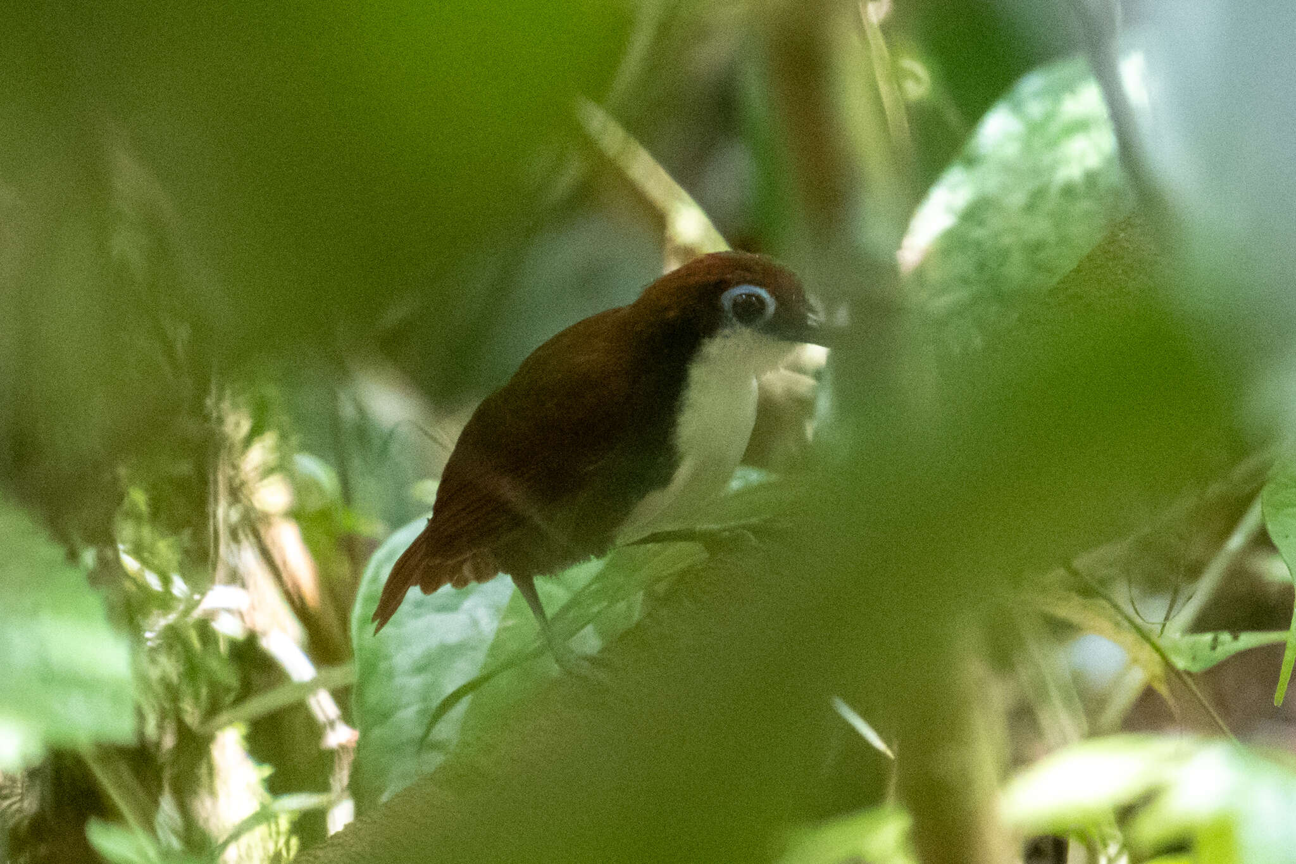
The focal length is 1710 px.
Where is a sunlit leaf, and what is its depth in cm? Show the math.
Position in the image: (1019, 201)
Edge pixels: (941, 310), (1096, 85)
Span in pixels = sqrt((1096 - 941)**2 + (310 - 85)**2) = 273 px
True span ~ 7.0 cm
Distance from the camera = focal length * true span / span in pixels = 1710 * 7.0 / 273 = 43.8 cm
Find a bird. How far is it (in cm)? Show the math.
Position in the image: (609, 430)
Edge pixels: (376, 625), (796, 279)
Span in pixels = sqrt((796 - 376)**2 + (625 - 279)**2) = 544 px
True span ~ 13.1 cm
Distance from the camera = focal length * true span / span in pixels = 1710 * 13.1 / 544 = 41.2 cm
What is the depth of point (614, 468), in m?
0.411
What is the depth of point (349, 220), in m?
0.206
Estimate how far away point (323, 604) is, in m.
0.468
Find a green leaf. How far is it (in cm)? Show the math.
Position in the image: (492, 644)
Edge pixels: (355, 718), (791, 485)
Span in pixels = sqrt((791 - 355)**2 + (718 - 485)**2) = 494 px
True span ~ 12.7 cm
Distance from the camera = focal length * true span / span in pixels = 1710 * 12.7 / 494 = 44.0 cm
